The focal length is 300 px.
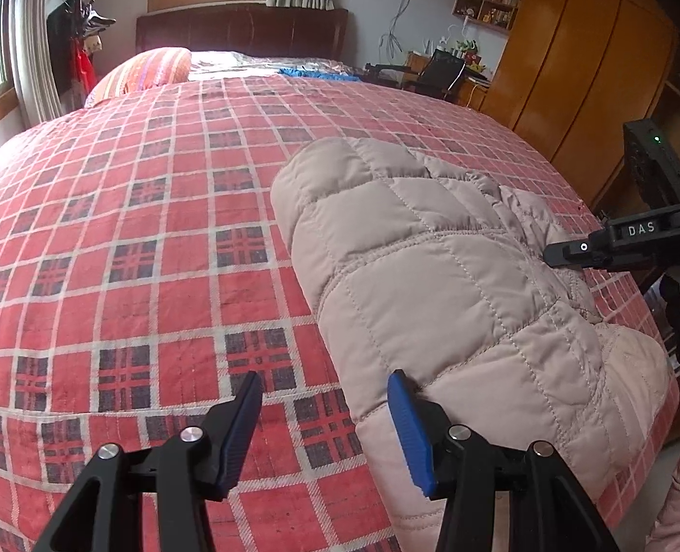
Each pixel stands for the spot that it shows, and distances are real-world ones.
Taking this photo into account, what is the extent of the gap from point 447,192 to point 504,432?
5.57 inches

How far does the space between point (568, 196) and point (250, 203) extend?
672 millimetres

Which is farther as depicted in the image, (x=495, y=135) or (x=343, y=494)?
(x=495, y=135)

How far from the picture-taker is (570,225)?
0.42m

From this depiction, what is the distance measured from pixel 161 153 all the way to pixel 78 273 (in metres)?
0.20

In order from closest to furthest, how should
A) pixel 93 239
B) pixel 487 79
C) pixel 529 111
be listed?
pixel 93 239, pixel 529 111, pixel 487 79

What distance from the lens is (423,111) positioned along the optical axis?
23.53 inches

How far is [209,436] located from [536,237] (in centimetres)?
21.9

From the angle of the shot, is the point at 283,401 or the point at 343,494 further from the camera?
the point at 283,401

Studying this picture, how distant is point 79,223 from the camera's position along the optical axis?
22.9cm

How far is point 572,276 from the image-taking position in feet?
0.58

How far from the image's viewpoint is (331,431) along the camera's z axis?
165 millimetres

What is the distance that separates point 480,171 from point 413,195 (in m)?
0.35

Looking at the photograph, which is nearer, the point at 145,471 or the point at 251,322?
the point at 145,471

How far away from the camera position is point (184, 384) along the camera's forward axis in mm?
164

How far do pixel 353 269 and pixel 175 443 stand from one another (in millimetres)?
107

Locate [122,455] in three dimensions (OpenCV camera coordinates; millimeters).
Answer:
(-59, 48, 55)

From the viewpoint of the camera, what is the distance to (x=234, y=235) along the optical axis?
0.815 feet

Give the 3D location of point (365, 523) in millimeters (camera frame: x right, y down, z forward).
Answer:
(17, 143, 131)

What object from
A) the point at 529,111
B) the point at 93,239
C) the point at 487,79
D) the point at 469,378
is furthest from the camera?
the point at 487,79

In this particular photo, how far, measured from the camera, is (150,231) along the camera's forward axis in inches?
9.34

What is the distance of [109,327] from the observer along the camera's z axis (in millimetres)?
173

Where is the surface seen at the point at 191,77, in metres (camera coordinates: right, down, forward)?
(-0.923, -1.306, 1.448)
